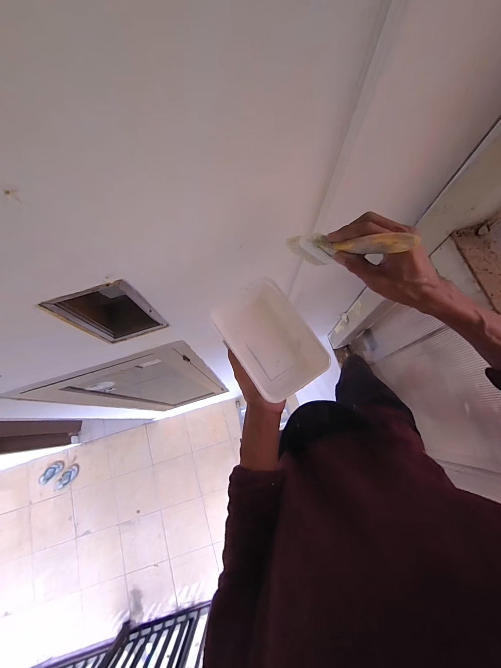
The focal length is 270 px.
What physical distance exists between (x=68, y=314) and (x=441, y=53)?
2.430 feet

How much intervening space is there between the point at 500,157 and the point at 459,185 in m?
0.07

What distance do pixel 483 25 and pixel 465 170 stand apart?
18.0 cm

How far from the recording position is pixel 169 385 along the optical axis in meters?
2.09

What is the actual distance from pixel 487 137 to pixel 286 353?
1.485 ft

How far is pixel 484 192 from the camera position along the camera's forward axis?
1.473 feet

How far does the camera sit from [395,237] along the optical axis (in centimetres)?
25.9

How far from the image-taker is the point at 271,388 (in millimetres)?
407

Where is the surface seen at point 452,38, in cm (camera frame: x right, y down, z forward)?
(27.1, -39.5, 36.3)

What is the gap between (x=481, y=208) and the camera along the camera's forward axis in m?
0.47

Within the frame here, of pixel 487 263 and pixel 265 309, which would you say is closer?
pixel 265 309

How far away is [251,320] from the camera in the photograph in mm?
440

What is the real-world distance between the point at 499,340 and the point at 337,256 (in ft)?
0.66

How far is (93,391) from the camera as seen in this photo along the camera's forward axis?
1106 mm

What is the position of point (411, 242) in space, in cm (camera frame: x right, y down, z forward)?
(14.7, -8.4, 24.8)

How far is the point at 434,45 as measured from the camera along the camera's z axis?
1.239 feet

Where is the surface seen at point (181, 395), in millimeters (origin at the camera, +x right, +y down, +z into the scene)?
(-548, 485, 2150)

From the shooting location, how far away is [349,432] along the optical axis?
497mm

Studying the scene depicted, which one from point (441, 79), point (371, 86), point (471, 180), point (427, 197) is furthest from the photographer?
point (427, 197)

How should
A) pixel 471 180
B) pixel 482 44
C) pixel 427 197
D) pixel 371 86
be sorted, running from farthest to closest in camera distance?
1. pixel 427 197
2. pixel 471 180
3. pixel 482 44
4. pixel 371 86

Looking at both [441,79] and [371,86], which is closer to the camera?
[371,86]

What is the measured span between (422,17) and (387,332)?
2.664 ft

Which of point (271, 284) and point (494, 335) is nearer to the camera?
point (494, 335)
